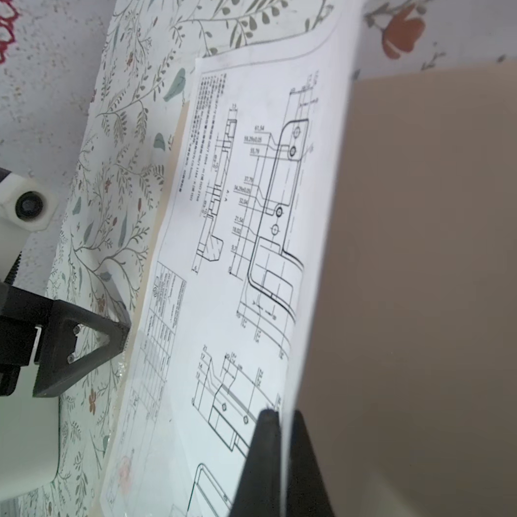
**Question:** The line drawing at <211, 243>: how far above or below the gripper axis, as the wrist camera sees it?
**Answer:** 0.8 centimetres up.

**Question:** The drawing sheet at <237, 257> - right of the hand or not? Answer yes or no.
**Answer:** No.

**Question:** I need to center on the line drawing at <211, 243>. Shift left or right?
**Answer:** Left.

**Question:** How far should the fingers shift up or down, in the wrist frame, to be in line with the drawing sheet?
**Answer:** 1.0 centimetres up.

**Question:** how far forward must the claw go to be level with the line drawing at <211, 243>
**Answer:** 9.6 centimetres.

